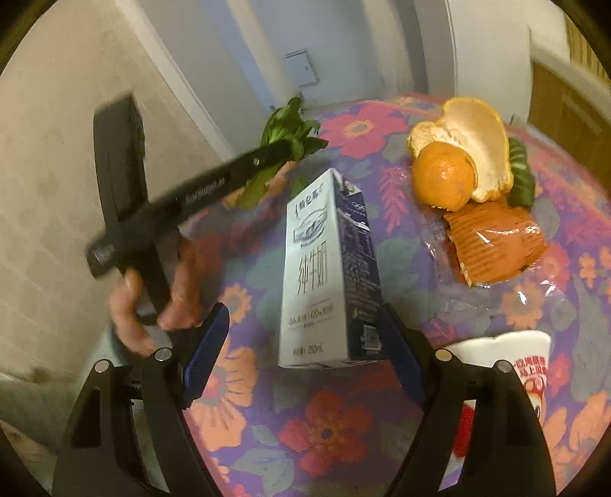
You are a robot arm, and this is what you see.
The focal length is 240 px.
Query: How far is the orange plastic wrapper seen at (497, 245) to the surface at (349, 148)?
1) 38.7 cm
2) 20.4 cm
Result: 2) 20.4 cm
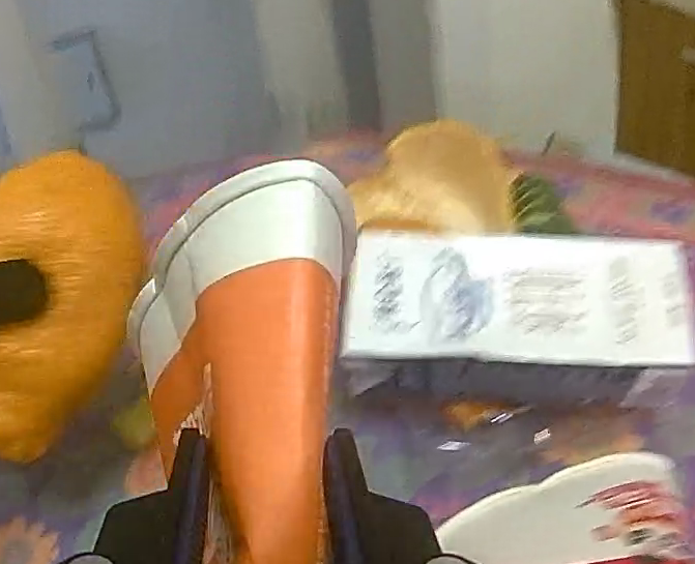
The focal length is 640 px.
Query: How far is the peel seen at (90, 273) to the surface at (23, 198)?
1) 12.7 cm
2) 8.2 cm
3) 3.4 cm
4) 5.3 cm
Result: 3) 3.4 cm
